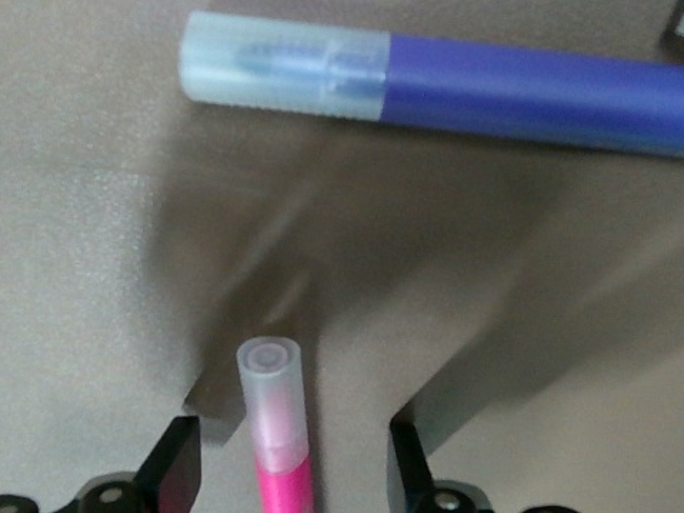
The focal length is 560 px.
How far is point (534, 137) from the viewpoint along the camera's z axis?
0.342 ft

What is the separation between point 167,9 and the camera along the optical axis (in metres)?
0.102

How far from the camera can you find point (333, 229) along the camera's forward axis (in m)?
0.125

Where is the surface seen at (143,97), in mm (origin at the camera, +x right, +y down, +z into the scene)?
(-40, -32, 111)

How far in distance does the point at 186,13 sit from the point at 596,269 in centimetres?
10.1

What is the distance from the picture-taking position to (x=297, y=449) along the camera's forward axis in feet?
0.492

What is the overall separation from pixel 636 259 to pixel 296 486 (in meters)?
0.106

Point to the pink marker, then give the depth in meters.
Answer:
(283,482), 0.153 meters

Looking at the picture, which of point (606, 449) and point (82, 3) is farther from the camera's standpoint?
point (606, 449)

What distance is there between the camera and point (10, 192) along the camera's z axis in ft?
0.407

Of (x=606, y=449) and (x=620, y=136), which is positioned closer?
(x=620, y=136)

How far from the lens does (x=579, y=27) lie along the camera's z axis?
10.0cm

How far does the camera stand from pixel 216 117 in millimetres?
113

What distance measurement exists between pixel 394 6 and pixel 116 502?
111mm

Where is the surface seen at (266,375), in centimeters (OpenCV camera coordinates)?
(-1.8, 2.8, 13.2)

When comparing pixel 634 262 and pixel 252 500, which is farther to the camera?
pixel 252 500

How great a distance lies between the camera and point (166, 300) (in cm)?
13.7

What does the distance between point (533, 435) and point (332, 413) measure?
0.182 ft
